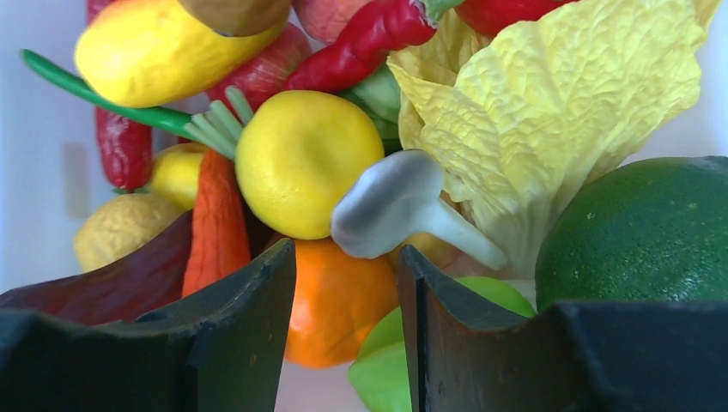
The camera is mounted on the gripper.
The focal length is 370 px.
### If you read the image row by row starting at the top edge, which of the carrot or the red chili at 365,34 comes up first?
the red chili

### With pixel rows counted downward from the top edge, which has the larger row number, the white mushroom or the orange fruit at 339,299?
the orange fruit

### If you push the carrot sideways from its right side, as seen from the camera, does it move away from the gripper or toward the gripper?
away from the gripper

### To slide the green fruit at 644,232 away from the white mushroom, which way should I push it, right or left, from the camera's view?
right

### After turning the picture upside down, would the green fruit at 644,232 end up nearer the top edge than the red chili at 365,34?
yes

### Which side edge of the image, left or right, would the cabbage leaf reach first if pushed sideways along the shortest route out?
right

